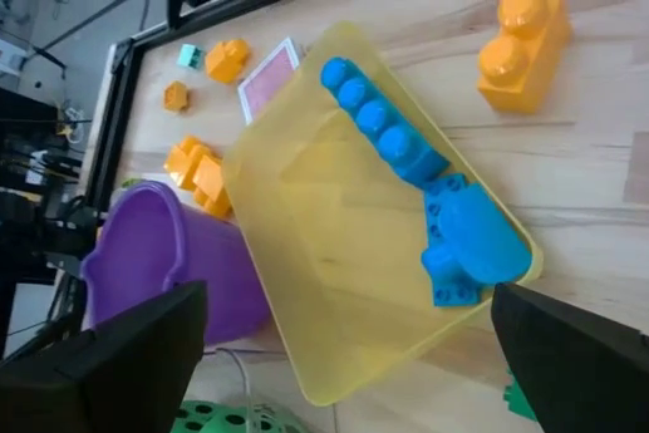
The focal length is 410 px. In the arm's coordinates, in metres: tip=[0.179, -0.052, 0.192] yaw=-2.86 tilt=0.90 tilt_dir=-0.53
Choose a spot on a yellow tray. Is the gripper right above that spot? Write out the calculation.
Yellow tray: pixel (327, 239)
Where the gripper would land: (543, 317)
Error right in the image ~ -0.177 m
Error up in the image ~ 0.076 m
Image right, in the arm's axes = (cos(yaw), sin(yaw)) = (cos(-2.86), sin(-2.86)) = (-0.961, -0.278)
Image up, in the arm's axes = (-sin(yaw), cos(yaw)) = (0.278, -0.961)
Move = error right * image right + error up * image up = -0.177 * (-0.961, -0.278) + 0.076 * (0.278, -0.961) = (0.191, -0.024) m
Target = tip + move = (0.179, -0.052) + (0.191, -0.024) = (0.370, -0.076) m
Distance to move = sqrt(0.191**2 + (-0.024)**2) = 0.193 m
Lined up (within 0.02 m)? 0.193 >= 0.02, so no
